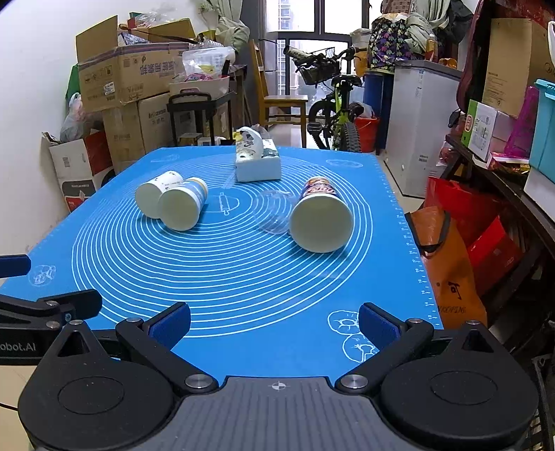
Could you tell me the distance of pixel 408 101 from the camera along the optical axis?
129.2cm

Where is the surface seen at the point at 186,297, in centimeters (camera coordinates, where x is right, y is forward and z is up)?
(-10.2, 27.5, -7.9)

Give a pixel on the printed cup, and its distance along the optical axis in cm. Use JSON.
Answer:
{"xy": [320, 215], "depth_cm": 31.2}

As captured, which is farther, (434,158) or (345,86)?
(434,158)

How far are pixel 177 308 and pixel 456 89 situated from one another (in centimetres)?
149.2

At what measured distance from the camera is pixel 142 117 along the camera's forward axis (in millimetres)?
840

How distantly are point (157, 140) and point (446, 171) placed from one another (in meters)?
1.26

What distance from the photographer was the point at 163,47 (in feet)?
2.65

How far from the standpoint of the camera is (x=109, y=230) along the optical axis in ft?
1.27

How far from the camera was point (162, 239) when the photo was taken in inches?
14.40

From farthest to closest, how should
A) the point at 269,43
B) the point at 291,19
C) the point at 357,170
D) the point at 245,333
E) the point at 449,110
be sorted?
the point at 291,19
the point at 269,43
the point at 449,110
the point at 357,170
the point at 245,333

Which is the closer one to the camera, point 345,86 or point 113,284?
point 113,284

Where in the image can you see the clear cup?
[274,215]

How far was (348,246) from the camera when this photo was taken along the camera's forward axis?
1.140 feet

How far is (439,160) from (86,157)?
1.66 m

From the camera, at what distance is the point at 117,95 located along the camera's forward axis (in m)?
0.71

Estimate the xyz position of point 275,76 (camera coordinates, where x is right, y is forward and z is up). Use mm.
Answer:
(-22, 2467, 1575)

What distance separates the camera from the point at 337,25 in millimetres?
2229

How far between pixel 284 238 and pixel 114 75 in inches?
33.16
